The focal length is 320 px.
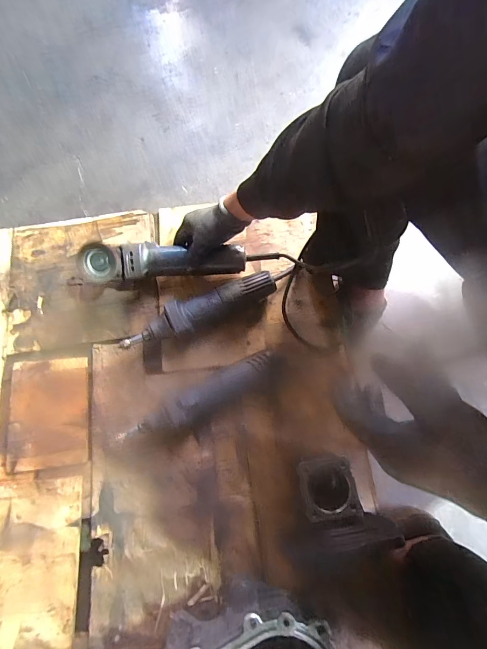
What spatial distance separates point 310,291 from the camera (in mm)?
553

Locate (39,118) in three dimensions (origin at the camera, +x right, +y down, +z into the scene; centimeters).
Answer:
(-57.8, -58.4, 90.0)

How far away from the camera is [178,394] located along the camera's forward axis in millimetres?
513

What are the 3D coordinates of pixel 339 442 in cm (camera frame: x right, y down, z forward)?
(16.4, 20.2, 54.5)

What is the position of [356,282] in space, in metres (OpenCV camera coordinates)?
(0.200, -0.074, 0.562)

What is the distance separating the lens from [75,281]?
0.627 metres

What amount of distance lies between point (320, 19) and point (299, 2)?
4.51 inches

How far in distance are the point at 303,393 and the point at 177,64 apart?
103.2cm

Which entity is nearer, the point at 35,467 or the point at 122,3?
the point at 35,467

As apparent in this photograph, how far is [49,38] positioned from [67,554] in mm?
1384

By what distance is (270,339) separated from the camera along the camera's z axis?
0.558m

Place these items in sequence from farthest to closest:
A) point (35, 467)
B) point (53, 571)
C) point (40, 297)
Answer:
point (40, 297) → point (35, 467) → point (53, 571)

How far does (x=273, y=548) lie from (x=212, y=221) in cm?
51.1

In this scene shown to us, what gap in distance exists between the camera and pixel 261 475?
0.529 meters

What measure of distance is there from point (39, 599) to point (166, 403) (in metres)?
0.332

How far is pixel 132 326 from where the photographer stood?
597 mm

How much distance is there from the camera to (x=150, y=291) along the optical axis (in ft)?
2.022

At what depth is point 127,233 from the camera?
656mm

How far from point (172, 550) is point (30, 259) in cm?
59.2

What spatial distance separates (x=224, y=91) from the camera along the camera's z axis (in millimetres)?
917

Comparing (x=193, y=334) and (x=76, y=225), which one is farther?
(x=76, y=225)

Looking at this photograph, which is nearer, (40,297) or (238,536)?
(238,536)

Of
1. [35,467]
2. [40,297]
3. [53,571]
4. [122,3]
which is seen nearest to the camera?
[53,571]
